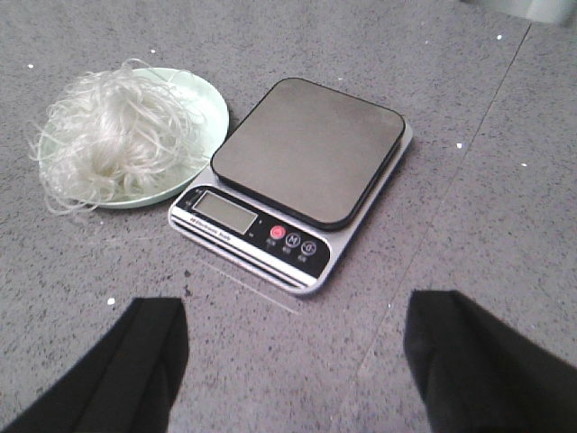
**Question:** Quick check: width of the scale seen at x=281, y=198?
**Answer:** Roughly 141 millimetres.

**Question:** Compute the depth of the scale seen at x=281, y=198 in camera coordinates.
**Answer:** Roughly 366 millimetres.

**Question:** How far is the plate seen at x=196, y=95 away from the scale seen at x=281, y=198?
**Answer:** Roughly 190 millimetres.

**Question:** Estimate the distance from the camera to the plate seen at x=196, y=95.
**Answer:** Roughly 485 millimetres.

